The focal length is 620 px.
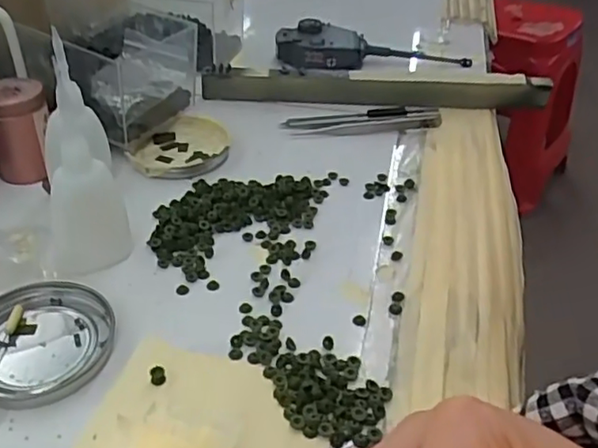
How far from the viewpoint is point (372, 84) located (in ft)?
1.75

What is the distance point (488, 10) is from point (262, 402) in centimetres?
60.0

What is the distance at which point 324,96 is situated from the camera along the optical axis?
1.780 ft

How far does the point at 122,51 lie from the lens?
0.52m

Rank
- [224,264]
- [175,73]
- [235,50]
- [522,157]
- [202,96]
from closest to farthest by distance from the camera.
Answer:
[224,264] → [175,73] → [202,96] → [235,50] → [522,157]

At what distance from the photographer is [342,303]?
1.163 feet

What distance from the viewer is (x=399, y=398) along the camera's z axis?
303mm

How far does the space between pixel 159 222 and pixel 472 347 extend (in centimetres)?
20.8

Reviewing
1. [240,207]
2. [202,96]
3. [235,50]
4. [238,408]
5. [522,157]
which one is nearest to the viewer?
[238,408]

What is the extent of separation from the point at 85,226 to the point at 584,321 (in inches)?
79.38

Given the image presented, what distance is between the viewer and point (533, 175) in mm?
1671

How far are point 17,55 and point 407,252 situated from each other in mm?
318

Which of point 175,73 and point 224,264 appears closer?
point 224,264

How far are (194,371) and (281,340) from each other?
48 mm

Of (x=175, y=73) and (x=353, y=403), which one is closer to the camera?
(x=353, y=403)

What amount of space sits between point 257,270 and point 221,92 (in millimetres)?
231

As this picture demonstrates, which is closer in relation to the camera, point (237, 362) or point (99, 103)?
point (237, 362)

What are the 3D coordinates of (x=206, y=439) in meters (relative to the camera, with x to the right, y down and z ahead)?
(-0.037, 0.086, 0.246)

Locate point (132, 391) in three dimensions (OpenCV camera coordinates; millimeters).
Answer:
(-81, 81, 297)

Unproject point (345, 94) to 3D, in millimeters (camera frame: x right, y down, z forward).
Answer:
(40, -112, 536)

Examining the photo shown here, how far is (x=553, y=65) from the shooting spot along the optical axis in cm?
160.3

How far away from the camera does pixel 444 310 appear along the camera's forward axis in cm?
34.3

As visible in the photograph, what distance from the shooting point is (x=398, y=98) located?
53.3 centimetres
